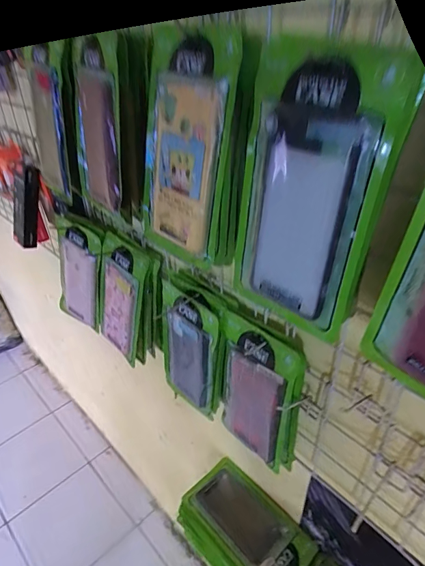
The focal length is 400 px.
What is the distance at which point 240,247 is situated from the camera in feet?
1.207

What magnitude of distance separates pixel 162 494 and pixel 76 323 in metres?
0.680

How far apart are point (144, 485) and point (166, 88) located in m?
1.326

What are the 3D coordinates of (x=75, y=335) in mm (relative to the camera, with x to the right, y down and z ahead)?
(-529, 202, 1538)

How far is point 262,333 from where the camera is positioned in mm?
449

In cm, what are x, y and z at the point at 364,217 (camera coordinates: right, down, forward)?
(10.6, -4.5, 27.7)

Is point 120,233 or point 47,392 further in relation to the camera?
point 47,392

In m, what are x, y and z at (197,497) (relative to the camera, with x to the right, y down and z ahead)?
(-0.026, 0.367, 0.681)

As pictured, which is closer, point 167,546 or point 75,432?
point 167,546

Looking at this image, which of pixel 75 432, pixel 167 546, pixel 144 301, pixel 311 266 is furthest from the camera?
pixel 75 432

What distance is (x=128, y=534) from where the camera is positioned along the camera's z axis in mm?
1247

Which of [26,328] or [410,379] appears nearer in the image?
[410,379]

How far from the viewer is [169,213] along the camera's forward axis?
407 mm

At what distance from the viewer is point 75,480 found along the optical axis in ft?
4.448

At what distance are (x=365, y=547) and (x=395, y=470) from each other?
233 mm

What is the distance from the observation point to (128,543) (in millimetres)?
1227

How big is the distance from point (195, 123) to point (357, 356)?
10.92 inches

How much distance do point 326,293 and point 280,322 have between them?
16.0 cm

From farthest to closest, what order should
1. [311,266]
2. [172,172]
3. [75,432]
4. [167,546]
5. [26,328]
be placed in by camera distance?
[26,328], [75,432], [167,546], [172,172], [311,266]

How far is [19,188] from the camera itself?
684 mm

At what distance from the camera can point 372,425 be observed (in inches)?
17.49

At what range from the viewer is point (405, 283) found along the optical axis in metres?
0.259

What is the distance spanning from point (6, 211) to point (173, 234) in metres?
0.875
